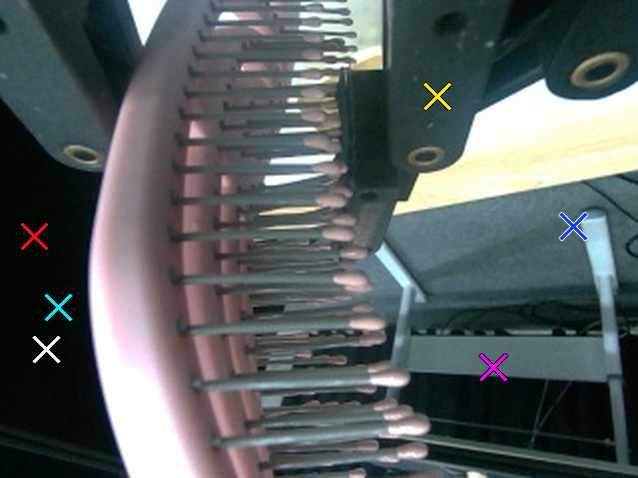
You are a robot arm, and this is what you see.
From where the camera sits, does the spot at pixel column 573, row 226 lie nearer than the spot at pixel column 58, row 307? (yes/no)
no
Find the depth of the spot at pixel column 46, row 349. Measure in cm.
around 104.4 cm
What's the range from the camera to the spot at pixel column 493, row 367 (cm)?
around 156.3 cm
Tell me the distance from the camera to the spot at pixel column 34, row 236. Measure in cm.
around 104.4 cm
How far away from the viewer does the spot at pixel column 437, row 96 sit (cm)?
around 6.1 cm
